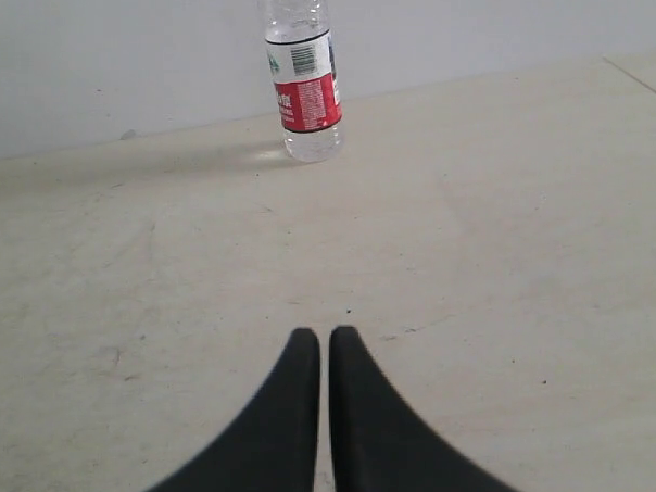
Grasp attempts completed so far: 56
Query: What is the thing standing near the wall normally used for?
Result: It is normally used for holding drinking water.
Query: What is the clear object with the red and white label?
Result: A plastic water bottle
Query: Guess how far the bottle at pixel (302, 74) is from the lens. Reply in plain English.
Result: Relative to the camera, the bottle at pixel (302, 74) sits at a depth of 503 mm.
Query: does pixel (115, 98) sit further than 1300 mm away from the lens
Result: no
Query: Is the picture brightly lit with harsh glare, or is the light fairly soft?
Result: Fairly soft light
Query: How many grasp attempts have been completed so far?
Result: 56 grasp attempts
